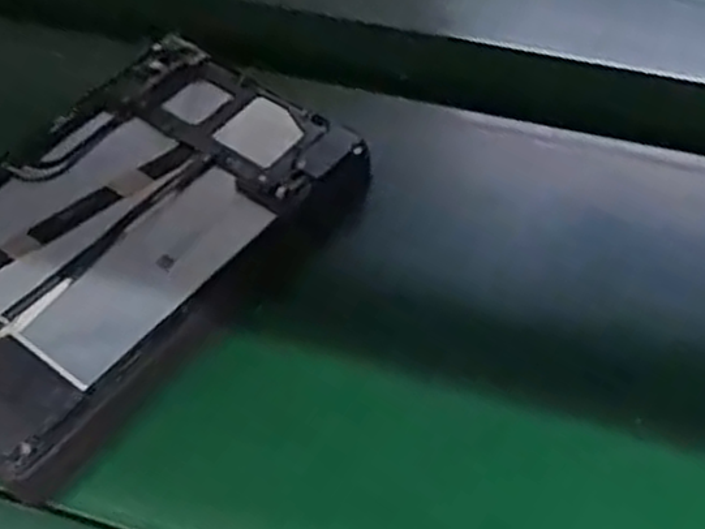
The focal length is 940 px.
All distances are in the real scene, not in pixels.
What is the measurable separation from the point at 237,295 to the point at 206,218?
0.05 m

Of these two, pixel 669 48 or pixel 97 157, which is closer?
pixel 97 157

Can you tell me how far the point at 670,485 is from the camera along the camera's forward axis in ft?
1.45

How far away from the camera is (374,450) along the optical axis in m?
0.43

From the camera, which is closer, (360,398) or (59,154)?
(360,398)

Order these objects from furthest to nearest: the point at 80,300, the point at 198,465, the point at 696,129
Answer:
1. the point at 696,129
2. the point at 80,300
3. the point at 198,465

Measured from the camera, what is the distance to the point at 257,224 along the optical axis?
0.48 m

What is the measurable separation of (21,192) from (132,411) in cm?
15.5

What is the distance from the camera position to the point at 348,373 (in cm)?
45.3

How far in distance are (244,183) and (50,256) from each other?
0.10m

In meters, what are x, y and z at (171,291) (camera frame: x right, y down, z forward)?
(-0.087, 0.013, 0.453)

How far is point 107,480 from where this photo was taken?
40.6cm

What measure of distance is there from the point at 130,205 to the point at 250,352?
110 mm

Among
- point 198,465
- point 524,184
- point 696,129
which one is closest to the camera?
point 198,465

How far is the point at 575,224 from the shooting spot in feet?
1.65

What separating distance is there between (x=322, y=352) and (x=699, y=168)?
23.9 cm

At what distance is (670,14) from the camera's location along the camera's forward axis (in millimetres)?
809

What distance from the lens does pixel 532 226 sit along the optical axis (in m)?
0.50

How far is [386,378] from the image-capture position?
459mm

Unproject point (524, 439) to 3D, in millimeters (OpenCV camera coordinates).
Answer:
(85, 87, 458)

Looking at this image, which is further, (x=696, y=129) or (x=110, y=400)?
(x=696, y=129)

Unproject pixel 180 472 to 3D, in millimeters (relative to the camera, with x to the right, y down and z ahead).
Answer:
(-76, 92, 410)

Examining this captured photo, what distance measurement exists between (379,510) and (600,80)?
0.48 metres
